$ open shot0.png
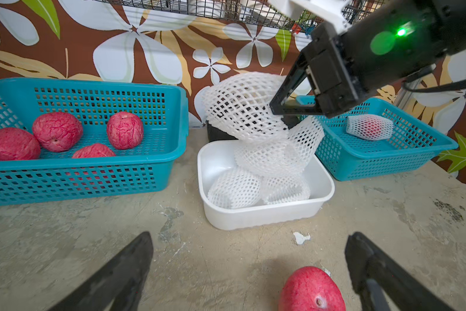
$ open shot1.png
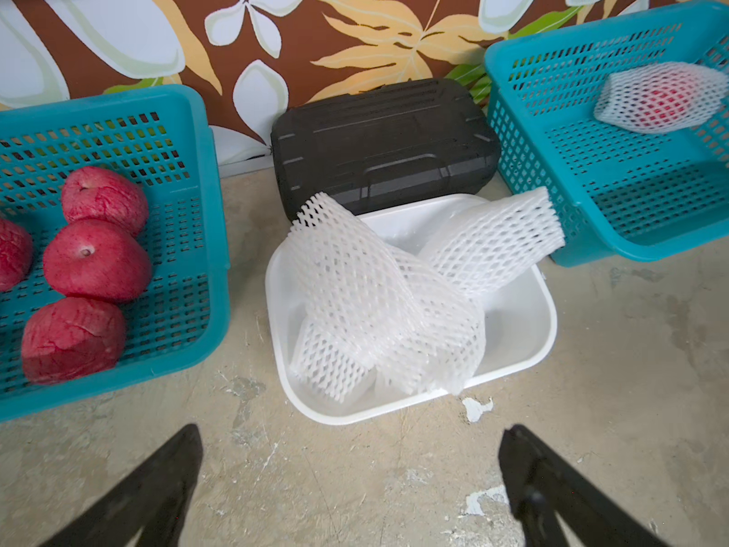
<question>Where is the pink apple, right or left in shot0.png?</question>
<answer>right</answer>
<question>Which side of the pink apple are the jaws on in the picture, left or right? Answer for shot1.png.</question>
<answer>right</answer>
